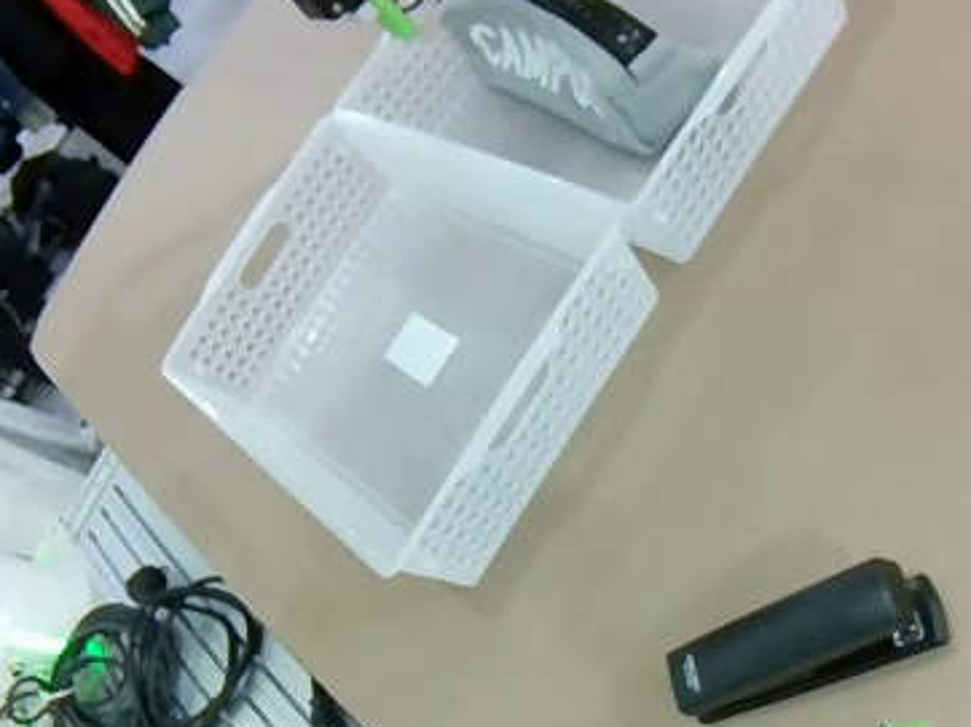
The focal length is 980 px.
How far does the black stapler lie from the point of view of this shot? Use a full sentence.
In this image, the depth of the black stapler is roughly 38.1cm.
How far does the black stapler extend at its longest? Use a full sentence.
In real life, the black stapler is about 12.1cm long.
